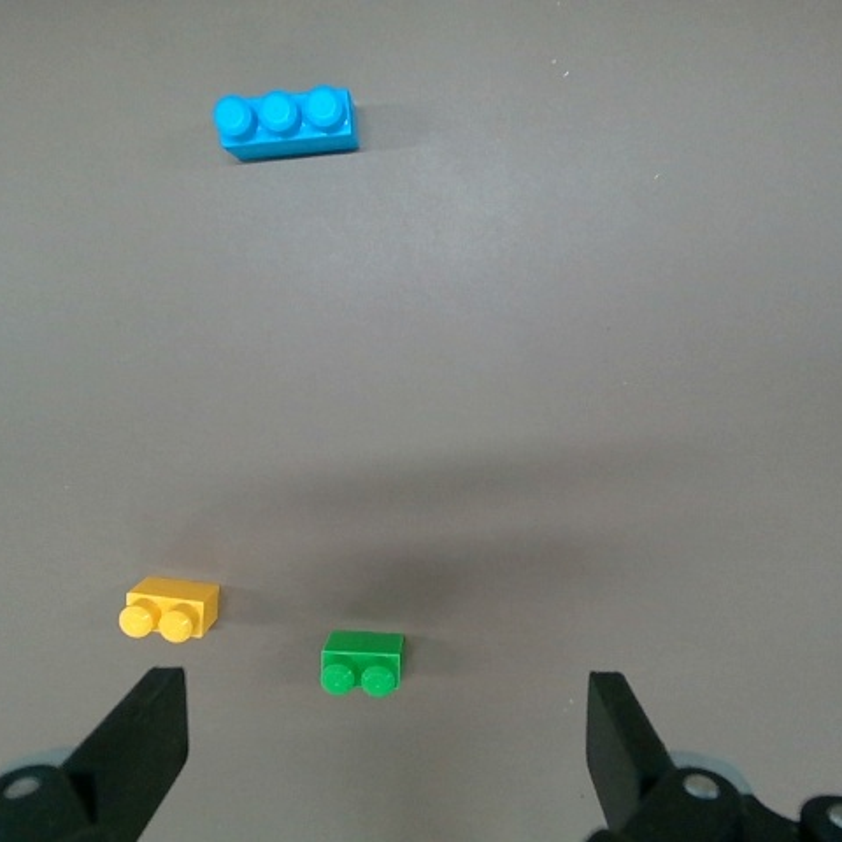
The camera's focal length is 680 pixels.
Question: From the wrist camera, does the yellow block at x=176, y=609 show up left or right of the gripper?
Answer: left

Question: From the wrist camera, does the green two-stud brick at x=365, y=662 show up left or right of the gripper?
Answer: left

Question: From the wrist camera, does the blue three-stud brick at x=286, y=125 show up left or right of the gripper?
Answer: left

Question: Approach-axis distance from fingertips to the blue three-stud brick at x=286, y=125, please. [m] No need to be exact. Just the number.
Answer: 0.33

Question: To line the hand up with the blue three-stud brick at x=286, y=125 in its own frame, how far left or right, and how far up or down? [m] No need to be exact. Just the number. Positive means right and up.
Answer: (-0.09, 0.24)

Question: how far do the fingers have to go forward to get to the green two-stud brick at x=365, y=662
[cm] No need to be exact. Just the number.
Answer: 36

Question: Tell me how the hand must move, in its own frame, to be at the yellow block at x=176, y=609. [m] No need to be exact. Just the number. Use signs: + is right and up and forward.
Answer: (-0.19, -0.11, 0.36)

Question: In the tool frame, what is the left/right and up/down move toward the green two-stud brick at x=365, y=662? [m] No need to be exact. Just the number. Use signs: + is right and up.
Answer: (-0.04, -0.16)

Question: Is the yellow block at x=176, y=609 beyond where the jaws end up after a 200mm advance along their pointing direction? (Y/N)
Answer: Y

